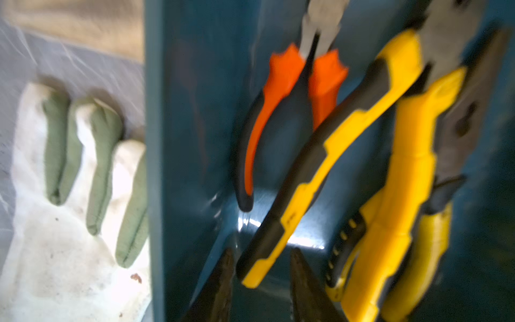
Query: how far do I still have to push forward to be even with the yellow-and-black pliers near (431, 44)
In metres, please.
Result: about 0.018 metres
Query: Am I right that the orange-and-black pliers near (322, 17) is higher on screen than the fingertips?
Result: yes
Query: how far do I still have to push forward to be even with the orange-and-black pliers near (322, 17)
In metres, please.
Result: about 0.039 metres
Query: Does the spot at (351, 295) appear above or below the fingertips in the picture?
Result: below
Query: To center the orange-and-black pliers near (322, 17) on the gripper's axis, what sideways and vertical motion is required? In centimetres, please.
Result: right 2.9 centimetres, up 10.4 centimetres
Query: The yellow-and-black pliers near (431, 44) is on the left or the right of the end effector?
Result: right
